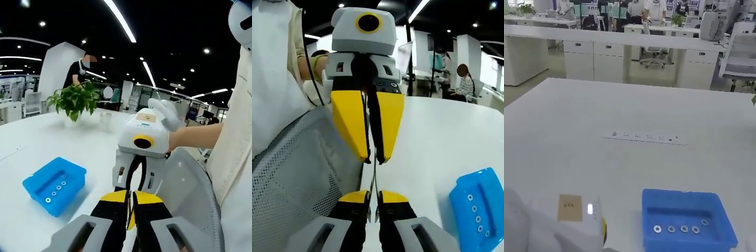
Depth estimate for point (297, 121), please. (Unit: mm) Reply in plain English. I'd say 155 millimeters.
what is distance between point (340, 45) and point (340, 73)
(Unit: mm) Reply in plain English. About 56 millimeters, straight-line.
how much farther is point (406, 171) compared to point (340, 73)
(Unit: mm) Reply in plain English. It's 145 millimeters farther away.
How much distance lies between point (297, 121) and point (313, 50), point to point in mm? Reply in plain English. Best guess: 4809 millimeters.
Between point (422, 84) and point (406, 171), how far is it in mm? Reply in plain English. It's about 2521 millimeters.
